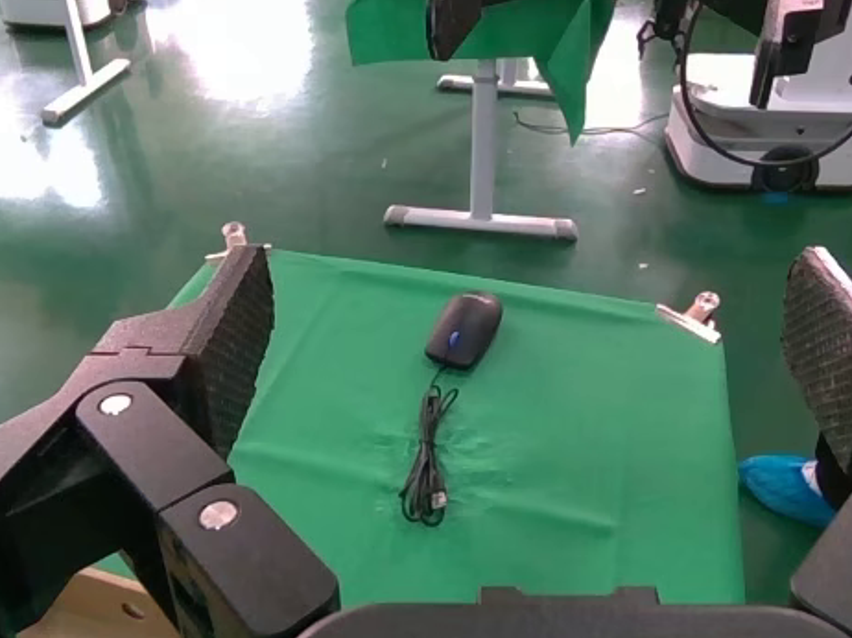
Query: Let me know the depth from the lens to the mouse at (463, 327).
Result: 851 mm.
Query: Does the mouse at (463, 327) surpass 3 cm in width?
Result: Yes.
